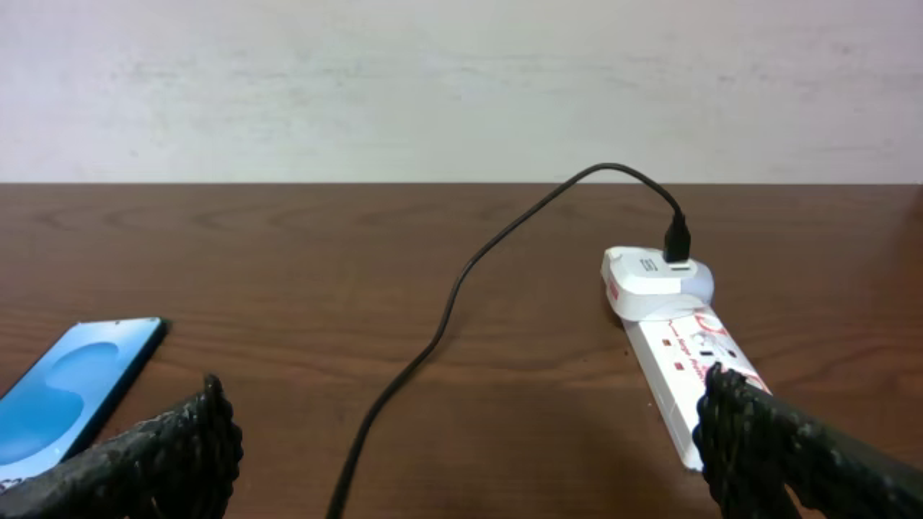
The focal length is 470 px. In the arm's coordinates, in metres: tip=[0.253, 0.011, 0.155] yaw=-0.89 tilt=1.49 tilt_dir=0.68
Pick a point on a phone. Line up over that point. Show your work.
Phone: pixel (62, 398)
Going straight down, the gripper lands: below the picture
Gap right in the picture ≈ -0.264 m
Gap up in the picture ≈ 0.152 m
Picture right, in the arm's axes = (cos(yaw), sin(yaw)) = (cos(-0.89), sin(-0.89)) = (0.629, -0.777)
Picture up, in the arm's axes = (-sin(yaw), cos(yaw)) = (0.777, 0.629)
Move = gap right × picture right + gap up × picture up = -0.264 × (0.629, -0.777) + 0.152 × (0.777, 0.629) = (-0.048, 0.301) m
Goal = tip + move = (0.253, 0.011) + (-0.048, 0.301) = (0.205, 0.312) m
Length of the move = √((-0.048)² + 0.301²) = 0.305 m
Already lined up (within 0.02 m)? 0.305 ≥ 0.02, so no
